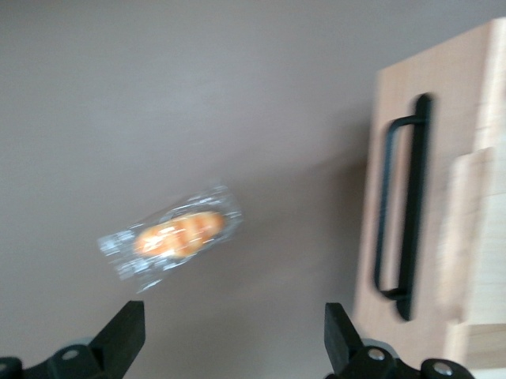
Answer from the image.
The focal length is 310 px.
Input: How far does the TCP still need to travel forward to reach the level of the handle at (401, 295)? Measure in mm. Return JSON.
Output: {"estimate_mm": 84}
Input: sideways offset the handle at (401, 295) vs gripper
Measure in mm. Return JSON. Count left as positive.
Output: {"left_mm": -135}
